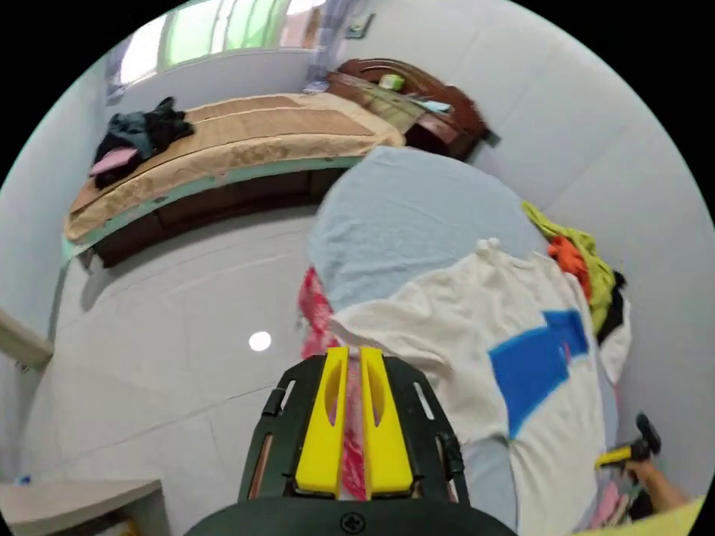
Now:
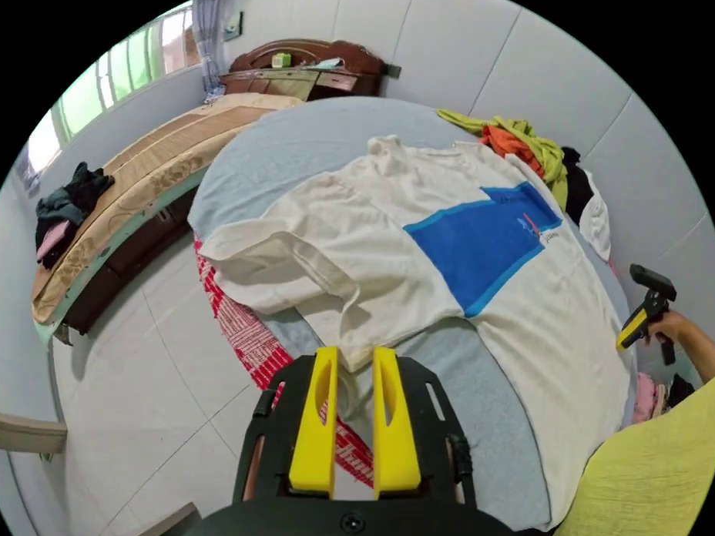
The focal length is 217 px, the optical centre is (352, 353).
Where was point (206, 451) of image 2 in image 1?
[191, 436]
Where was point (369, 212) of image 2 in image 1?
[469, 326]
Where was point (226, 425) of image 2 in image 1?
[221, 419]
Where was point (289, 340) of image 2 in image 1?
hidden
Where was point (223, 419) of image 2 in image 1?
[220, 412]
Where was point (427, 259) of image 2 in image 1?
[496, 385]
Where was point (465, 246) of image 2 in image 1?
[520, 375]
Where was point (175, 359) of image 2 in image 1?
[190, 335]
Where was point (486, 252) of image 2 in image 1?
[531, 382]
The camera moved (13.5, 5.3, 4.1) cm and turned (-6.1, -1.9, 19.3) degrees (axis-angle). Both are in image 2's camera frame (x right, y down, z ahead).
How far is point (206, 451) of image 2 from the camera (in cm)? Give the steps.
In image 1: (191, 436)
Lens distortion: too large to triangulate
Estimated depth ≈ 85.2 cm
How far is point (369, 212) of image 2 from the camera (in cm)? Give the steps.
In image 1: (469, 326)
Lens distortion: too large to triangulate
Estimated depth ≈ 24.2 cm
